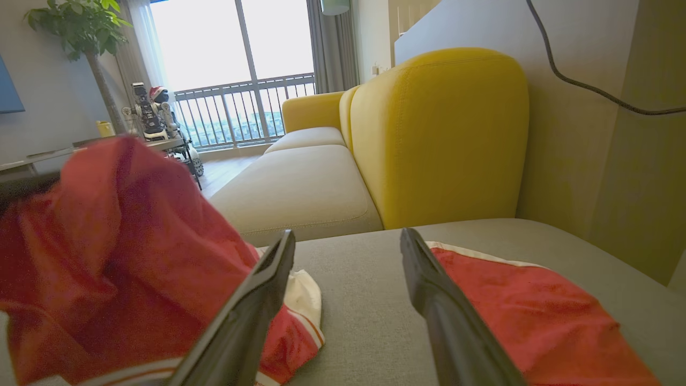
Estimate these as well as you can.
> How far is the yellow backrest at (440, 133) from where the picture was taken (cm)?
49.0cm
> How far is the spot at (407, 73) from where the picture was taken (cm)?
48.9cm
> How far is the spot at (201, 273) from where the picture was taken (cm)?
18.0cm
